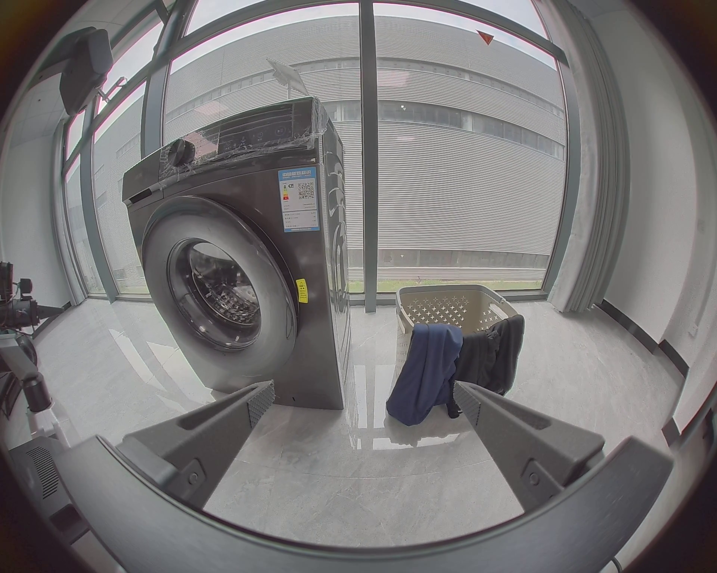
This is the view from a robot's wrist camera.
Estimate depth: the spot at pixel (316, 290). It's about 38.6 cm away.
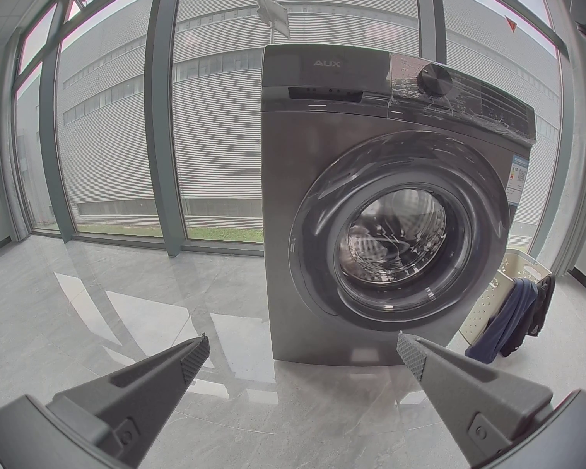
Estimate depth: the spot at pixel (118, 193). It's about 122.0 cm away.
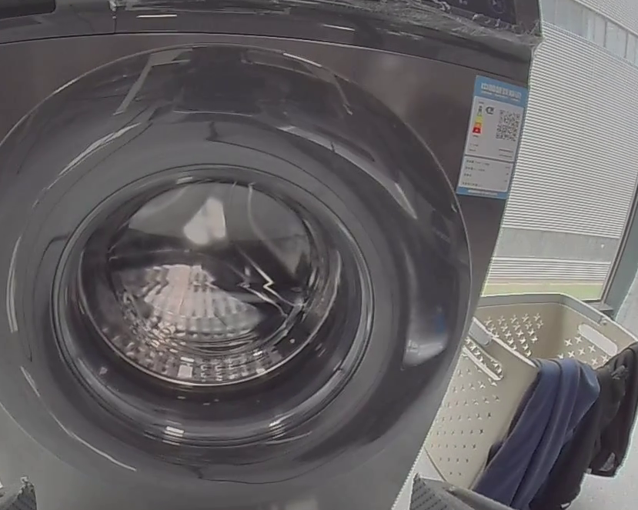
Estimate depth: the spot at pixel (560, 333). It's about 91.3 cm away.
